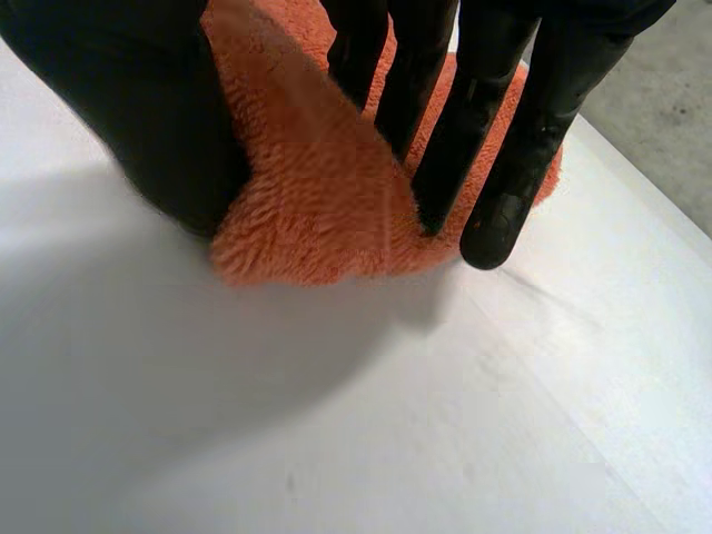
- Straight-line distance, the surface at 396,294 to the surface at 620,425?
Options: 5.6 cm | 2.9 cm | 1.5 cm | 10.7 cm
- 10.7 cm
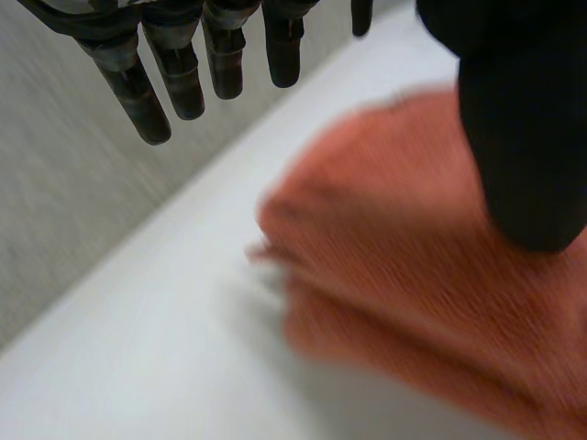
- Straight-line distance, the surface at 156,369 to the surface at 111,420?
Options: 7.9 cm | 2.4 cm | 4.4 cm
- 4.4 cm
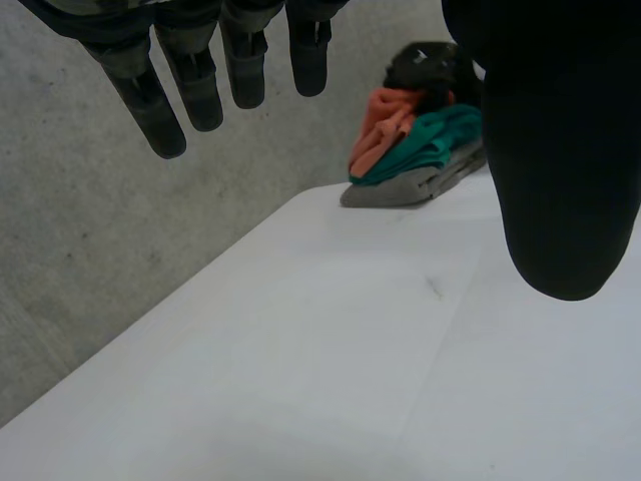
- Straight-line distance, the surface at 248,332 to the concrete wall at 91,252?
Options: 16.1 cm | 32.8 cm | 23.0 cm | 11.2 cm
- 32.8 cm
